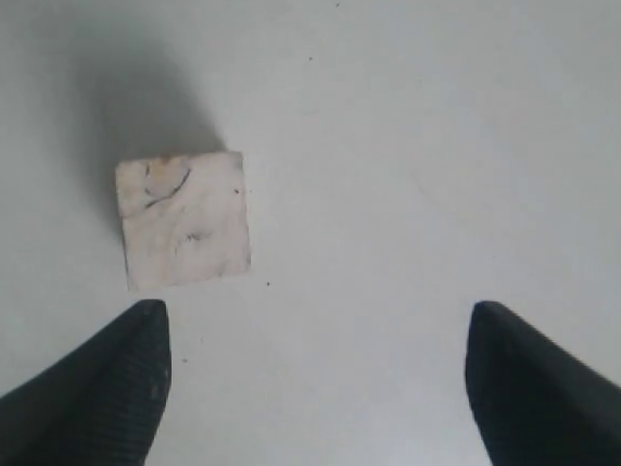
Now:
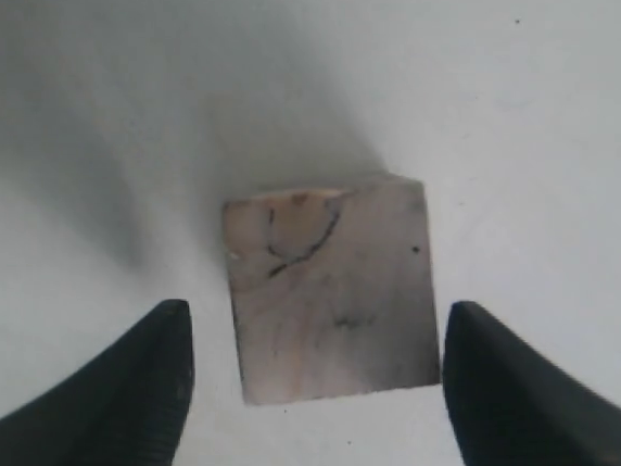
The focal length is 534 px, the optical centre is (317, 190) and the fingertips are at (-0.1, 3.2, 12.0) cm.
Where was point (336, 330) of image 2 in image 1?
[187, 241]
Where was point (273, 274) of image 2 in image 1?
[148, 206]
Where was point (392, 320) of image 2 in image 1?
[222, 234]
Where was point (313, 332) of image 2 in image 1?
[173, 242]
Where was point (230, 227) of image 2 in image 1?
[120, 177]
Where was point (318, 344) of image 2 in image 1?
[176, 250]
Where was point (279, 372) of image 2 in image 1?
[151, 267]
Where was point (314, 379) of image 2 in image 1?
[174, 272]
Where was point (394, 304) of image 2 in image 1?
[224, 224]
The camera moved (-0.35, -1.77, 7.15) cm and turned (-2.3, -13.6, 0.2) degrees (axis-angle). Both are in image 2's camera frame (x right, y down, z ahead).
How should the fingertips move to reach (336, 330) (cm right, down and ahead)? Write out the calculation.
In image 1: (187, 241)
Lens distortion: small
With the camera's turn undone = (187, 241) rotated by (2.3, 13.6, -0.2) degrees = (317, 218)
Parallax in y = 218 - 330 = -112 px
Pixels from centre = 218 - 190 = 28 px
Depth = (focal length × move down - pixels from centre × move ahead) / parallax = (534 × (-1.77) - 28 × 7.15) / (-112) = (-945.18 - 200.2) / (-112) = -1145.38 / (-112) = 10.2 cm
Right of the camera = (x - centre x) × depth / focal length = (336 - 317) × 10.2 / 534 = 0.4 cm
Down from the camera = (y - centre y) × depth / focal length = (330 - 190) × 10.2 / 534 = 2.7 cm
From the fingertips = (right, down, depth) - fingertips = (0.4, 2.7, 10.2) - (-0.1, 3.2, 12.0) = (0.5, -0.5, -1.8) cm
Between the fingers? maybe
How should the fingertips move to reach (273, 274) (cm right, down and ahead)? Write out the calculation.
In image 1: (148, 206)
Lens distortion: small
With the camera's turn undone = (148, 206) rotated by (2.3, 13.6, -0.2) degrees = (280, 185)
Parallax in y = 185 - 274 = -89 px
Pixels from centre = 185 - 190 = -5 px
Depth = (focal length × move down - pixels from centre × move ahead) / parallax = (534 × (-1.77) - (-5) × 7.15) / (-89) = (-945.18 - (-35.75)) / (-89) = -909.43 / (-89) = 10.2 cm
Right of the camera = (x - centre x) × depth / focal length = (273 - 317) × 10.2 / 534 = -0.8 cm
Down from the camera = (y - centre y) × depth / focal length = (274 - 190) × 10.2 / 534 = 1.6 cm
From the fingertips = (right, down, depth) - fingertips = (-0.8, 1.6, 10.2) - (-0.1, 3.2, 12.0) = (-0.7, -1.6, -1.8) cm
Between the fingers? no
